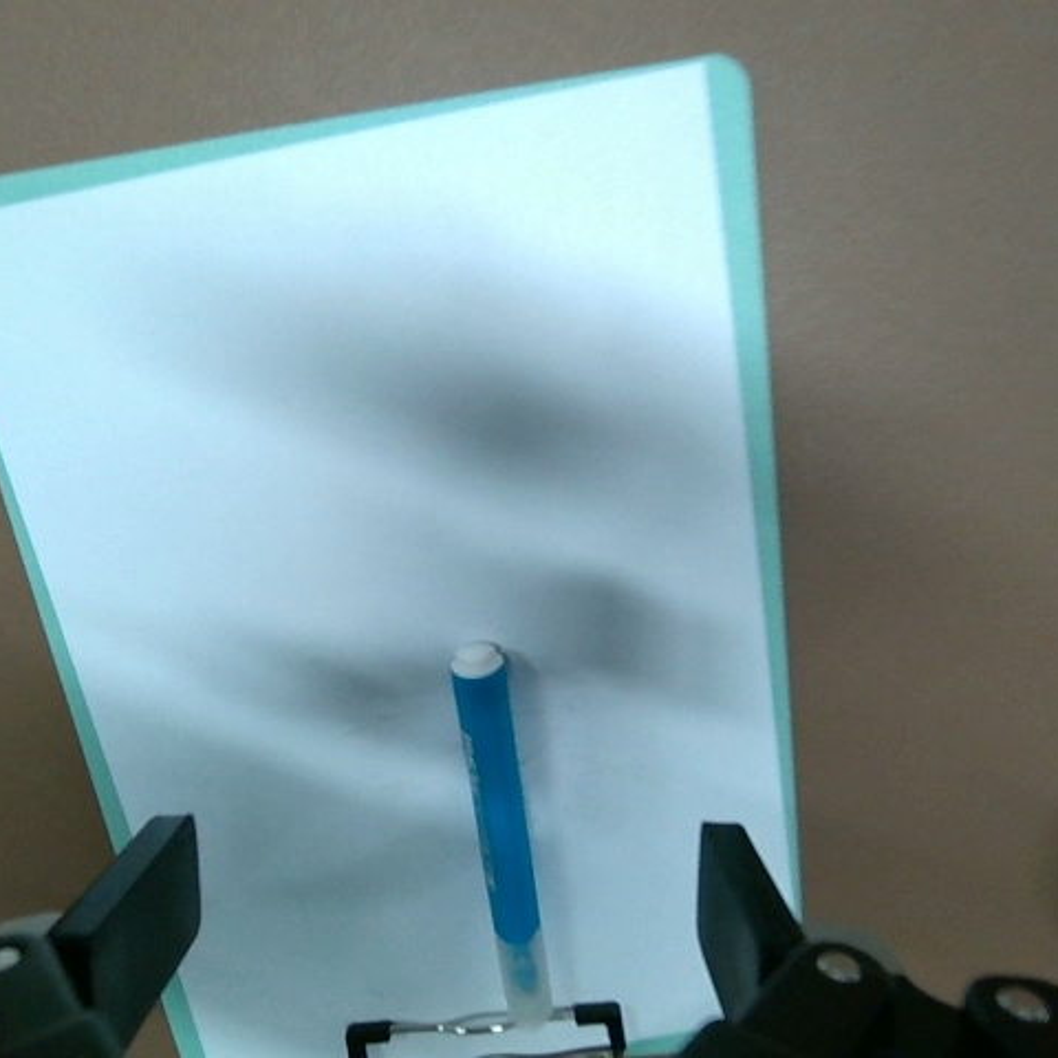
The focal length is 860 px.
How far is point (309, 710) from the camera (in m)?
0.264
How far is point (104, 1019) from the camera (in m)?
0.115
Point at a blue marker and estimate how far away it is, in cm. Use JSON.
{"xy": [479, 666], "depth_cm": 24.7}
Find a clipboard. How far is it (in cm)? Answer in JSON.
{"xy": [347, 397], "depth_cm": 23.8}
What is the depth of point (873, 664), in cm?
25.5
